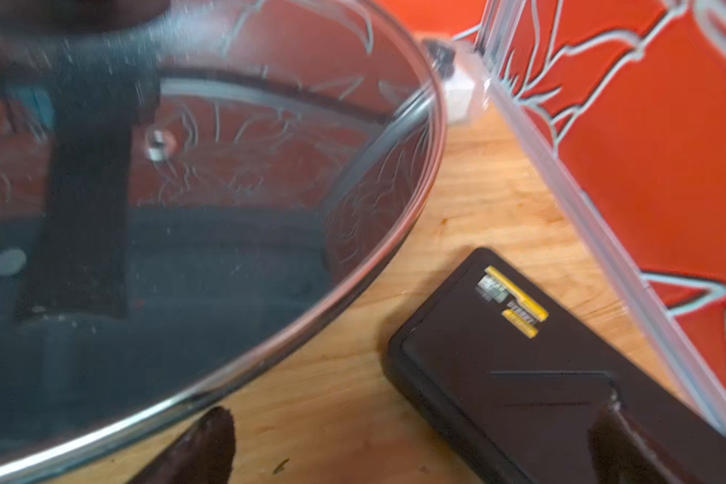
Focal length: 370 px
Q: How much do the fingers need to go left or right to get in line with the flat black case located at <526, 378> in mm?
A: 52 mm to the right
Q: Tell me the along-axis distance from the gripper's tips to the flat black case located at <526, 378>. Measure in mm.
A: 61 mm
